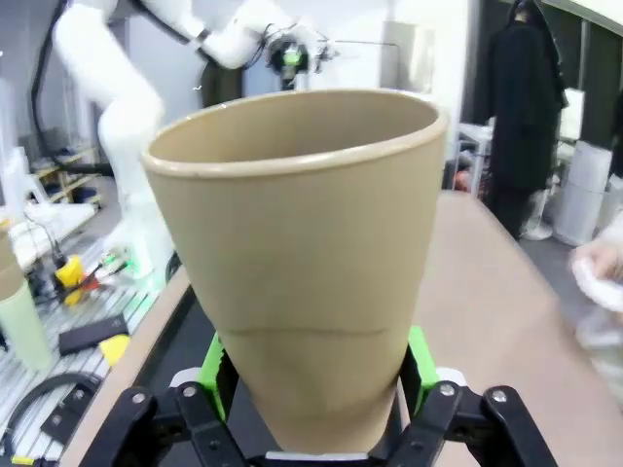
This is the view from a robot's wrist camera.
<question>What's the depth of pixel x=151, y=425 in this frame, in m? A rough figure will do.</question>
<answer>approximately 0.09 meters</answer>
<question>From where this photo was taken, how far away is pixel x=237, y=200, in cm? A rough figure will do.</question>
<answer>approximately 7 centimeters</answer>
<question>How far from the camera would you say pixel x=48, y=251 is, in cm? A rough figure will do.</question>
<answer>approximately 75 centimeters</answer>
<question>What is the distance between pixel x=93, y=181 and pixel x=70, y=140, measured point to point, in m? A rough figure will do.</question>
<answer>approximately 0.54 meters</answer>
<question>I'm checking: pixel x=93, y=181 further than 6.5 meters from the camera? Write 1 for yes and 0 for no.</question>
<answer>0</answer>
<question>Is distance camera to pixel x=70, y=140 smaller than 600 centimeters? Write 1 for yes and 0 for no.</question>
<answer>1</answer>
